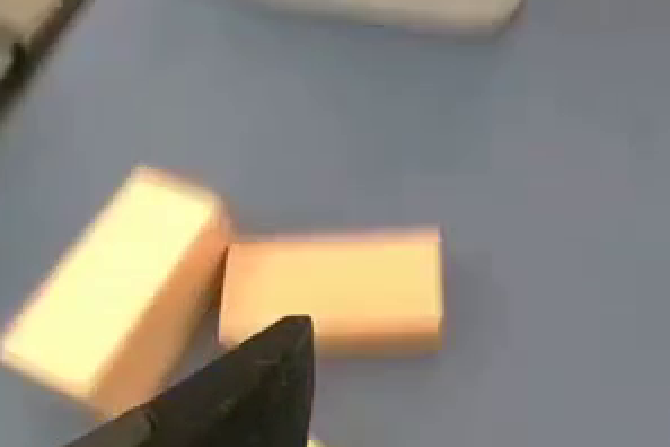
Prompt: If I push the block seen at [95, 337] from its left side, will it move toward the centre or away from the centre of the photo?
Response: toward the centre

Prompt: Which side of the image is free of the block seen at [95, 337], right or left?
Response: right

